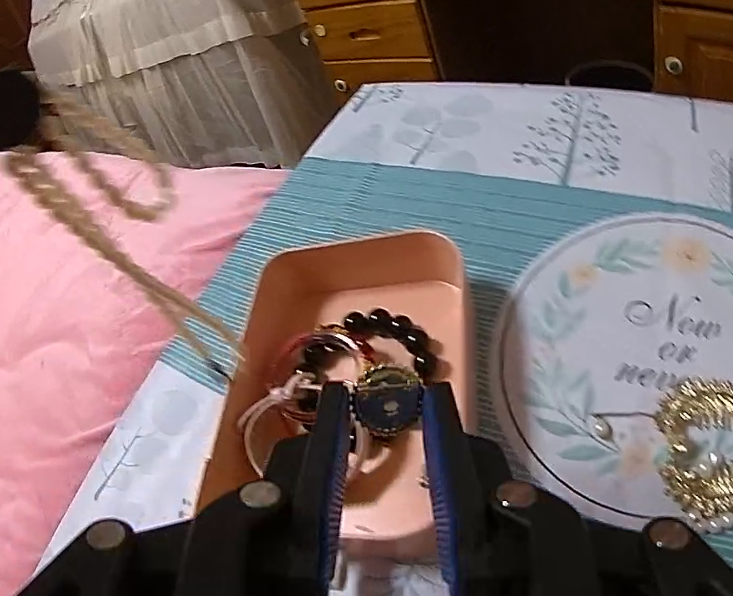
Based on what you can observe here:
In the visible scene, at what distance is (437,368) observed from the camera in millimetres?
283

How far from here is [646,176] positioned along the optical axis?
32.2cm

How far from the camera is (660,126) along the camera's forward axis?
348 mm

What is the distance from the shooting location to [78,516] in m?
0.299

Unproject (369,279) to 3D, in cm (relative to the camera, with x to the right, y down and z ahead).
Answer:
(0.2, -1.2, 33.3)

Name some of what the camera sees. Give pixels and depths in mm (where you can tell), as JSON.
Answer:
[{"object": "pearl-and-gold chain necklace", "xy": [76, 226]}, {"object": "small round blue-and-gold pendant", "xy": [388, 399], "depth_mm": 130}, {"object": "pink tray", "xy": [300, 274], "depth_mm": 334}]

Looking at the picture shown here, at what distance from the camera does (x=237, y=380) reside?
27.7 cm

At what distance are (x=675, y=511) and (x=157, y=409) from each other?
32.7 centimetres

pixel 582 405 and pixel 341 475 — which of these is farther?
pixel 582 405

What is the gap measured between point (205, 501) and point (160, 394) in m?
0.136

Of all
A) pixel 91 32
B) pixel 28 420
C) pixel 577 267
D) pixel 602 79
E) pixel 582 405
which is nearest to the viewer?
pixel 582 405

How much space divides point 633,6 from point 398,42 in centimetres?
54.3

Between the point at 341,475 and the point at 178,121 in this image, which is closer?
the point at 341,475

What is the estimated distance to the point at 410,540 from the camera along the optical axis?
0.644ft

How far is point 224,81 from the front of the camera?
4.311 ft

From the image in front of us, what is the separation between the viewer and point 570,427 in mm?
241

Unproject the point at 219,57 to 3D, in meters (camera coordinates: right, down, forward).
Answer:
(-0.407, -0.648, 1.236)

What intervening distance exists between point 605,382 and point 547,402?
1.31 inches
